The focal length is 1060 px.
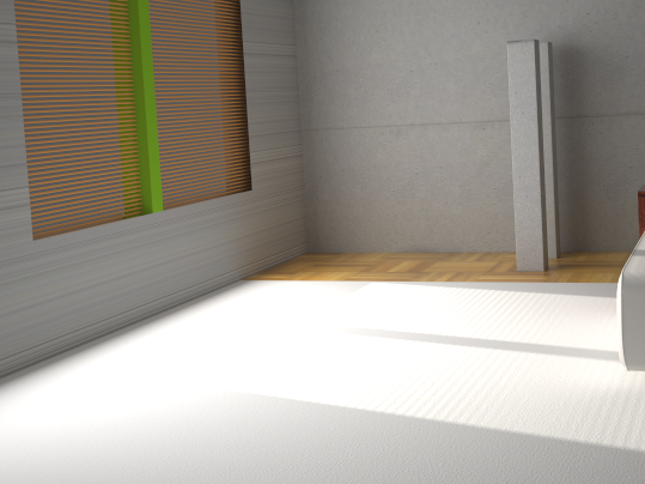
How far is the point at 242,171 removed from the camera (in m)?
8.71

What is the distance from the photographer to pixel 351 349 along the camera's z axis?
18.7 ft

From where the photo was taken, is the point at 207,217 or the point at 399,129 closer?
the point at 207,217

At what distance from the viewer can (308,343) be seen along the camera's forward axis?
19.4ft

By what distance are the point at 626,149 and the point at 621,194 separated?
1.20 ft

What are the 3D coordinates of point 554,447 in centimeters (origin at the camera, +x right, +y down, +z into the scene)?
(86, 76, 397)

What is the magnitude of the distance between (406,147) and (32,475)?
18.1 feet

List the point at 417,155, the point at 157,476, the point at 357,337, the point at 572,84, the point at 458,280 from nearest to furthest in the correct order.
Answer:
1. the point at 157,476
2. the point at 357,337
3. the point at 458,280
4. the point at 572,84
5. the point at 417,155

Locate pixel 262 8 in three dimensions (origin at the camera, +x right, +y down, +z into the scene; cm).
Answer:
(-49, -190, 855)

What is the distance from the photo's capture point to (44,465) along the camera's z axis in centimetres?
413

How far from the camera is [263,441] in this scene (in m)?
4.25

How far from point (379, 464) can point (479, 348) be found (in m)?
1.78

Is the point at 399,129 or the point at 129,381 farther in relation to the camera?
the point at 399,129

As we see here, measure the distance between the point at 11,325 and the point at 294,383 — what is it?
63.4 inches

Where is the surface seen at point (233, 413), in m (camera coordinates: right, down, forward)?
(-0.38, 0.74, 4.66)

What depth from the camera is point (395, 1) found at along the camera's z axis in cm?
882

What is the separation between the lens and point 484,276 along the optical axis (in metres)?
7.71

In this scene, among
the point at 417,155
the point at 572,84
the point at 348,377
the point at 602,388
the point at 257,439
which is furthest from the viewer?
the point at 417,155

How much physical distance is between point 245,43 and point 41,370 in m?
3.54

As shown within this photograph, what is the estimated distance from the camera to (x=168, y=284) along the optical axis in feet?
23.4

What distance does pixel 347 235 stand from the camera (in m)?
9.28

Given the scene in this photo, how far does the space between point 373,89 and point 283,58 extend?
2.69 feet
